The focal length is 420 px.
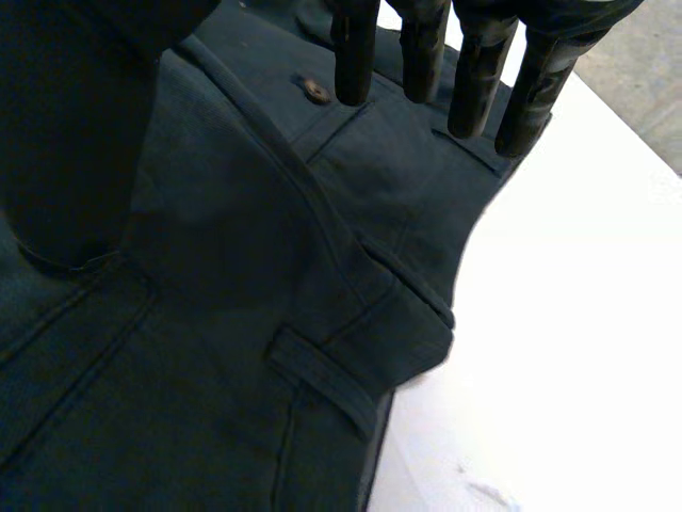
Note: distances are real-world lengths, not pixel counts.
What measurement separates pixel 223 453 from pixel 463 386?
11.8cm

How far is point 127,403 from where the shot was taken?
11.7cm

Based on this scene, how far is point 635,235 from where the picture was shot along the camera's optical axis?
361 mm

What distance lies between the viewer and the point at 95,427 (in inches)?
4.39

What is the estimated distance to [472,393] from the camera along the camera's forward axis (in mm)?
195

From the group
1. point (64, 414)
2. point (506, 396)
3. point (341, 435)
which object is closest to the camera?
point (64, 414)

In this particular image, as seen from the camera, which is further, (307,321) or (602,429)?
(602,429)

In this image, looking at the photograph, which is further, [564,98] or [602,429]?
[564,98]

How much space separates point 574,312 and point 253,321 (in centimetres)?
21.2

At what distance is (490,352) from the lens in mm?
214

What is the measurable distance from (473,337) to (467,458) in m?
0.061

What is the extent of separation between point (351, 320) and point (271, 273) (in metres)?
0.034

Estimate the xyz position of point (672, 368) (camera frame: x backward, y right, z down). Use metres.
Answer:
(-0.266, 0.215, 0.074)

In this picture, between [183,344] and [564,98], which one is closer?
[183,344]

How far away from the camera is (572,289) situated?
0.273 metres

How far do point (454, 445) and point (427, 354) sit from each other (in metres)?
0.039

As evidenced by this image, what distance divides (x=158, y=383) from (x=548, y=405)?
0.184 meters

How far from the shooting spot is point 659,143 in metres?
0.530

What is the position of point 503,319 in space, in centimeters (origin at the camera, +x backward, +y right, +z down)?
(-23.2, 9.2, 3.7)

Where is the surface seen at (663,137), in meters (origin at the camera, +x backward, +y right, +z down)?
(-0.525, 0.412, -0.146)

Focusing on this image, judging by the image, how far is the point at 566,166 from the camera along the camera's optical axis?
1.261 feet

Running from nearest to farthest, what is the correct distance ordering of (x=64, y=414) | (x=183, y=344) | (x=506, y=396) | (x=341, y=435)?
(x=64, y=414) < (x=183, y=344) < (x=341, y=435) < (x=506, y=396)

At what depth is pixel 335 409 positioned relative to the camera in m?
0.154
